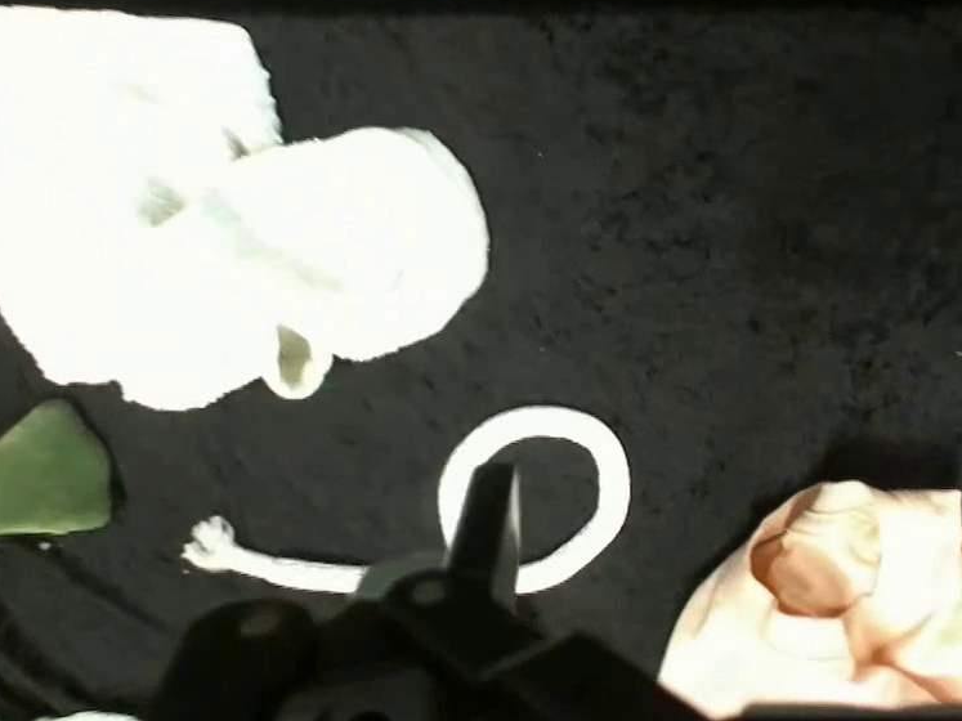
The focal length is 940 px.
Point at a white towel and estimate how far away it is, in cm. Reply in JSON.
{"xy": [102, 195], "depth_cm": 39.2}
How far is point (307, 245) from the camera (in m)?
0.385
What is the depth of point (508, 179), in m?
0.399
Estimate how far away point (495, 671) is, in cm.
9.4
